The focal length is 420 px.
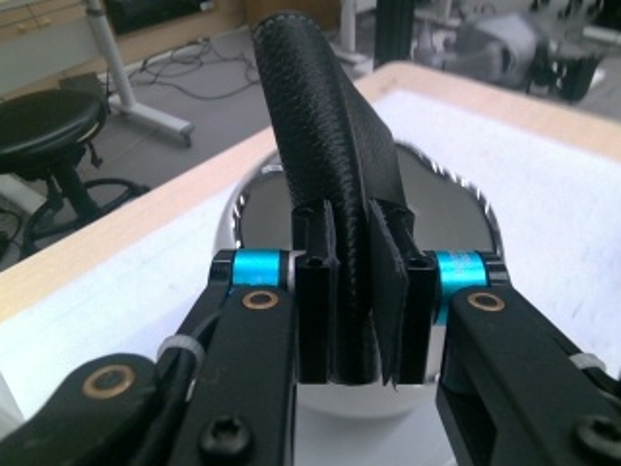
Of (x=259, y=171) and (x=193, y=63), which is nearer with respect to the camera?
(x=259, y=171)

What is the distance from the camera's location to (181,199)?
1.223 feet

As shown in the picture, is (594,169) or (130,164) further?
(130,164)

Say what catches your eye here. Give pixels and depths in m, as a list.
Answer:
- black strap (328, 146): 0.123 m
- bowl (251, 204): 0.174 m

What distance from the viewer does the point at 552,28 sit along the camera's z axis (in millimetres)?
2104

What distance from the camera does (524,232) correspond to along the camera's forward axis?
30.8cm

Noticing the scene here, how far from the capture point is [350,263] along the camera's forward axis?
10.6cm

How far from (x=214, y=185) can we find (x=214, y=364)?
0.338m

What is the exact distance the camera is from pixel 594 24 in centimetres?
210.4

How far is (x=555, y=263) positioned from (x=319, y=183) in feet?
0.769

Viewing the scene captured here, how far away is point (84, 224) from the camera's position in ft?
3.744

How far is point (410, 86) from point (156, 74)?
6.537 feet

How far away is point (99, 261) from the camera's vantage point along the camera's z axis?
12.65 inches

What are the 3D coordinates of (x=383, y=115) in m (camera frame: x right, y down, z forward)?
(0.077, -0.124, 0.443)

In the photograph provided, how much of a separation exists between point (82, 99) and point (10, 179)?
0.674 m

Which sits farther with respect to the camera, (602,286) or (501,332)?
(602,286)

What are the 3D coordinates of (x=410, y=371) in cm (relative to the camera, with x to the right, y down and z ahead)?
(2.1, 2.9, 8.7)

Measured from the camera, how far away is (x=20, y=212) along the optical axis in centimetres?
137.2
